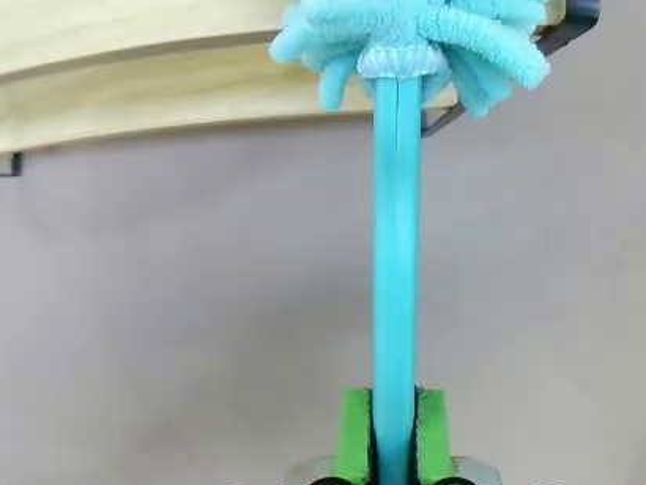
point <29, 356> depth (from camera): 20.9 inches
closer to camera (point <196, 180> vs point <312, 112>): point <312, 112>
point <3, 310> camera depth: 20.8 inches
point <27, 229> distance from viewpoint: 20.5 inches
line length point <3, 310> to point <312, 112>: 15.7 inches
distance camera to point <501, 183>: 20.1 inches
